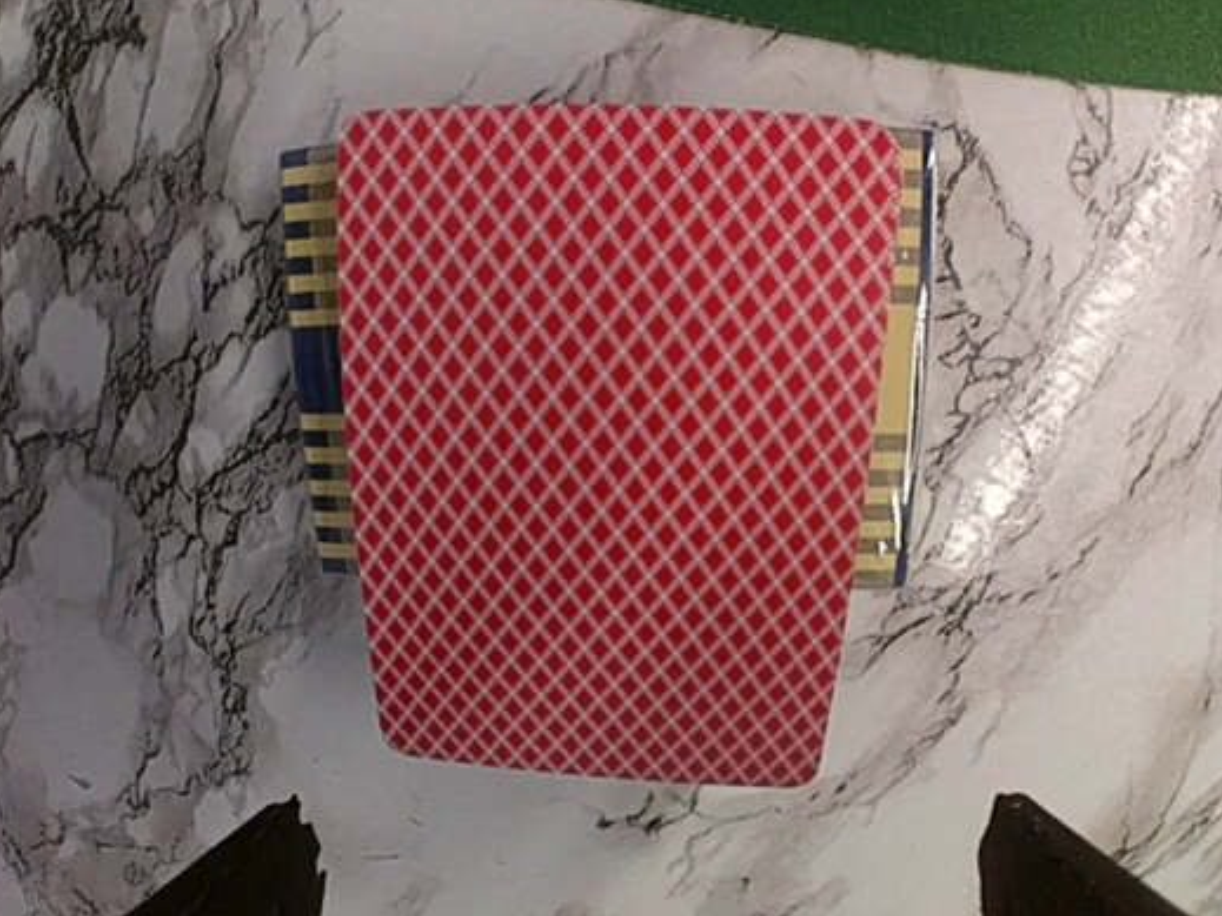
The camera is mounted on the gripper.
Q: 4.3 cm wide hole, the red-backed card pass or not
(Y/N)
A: N
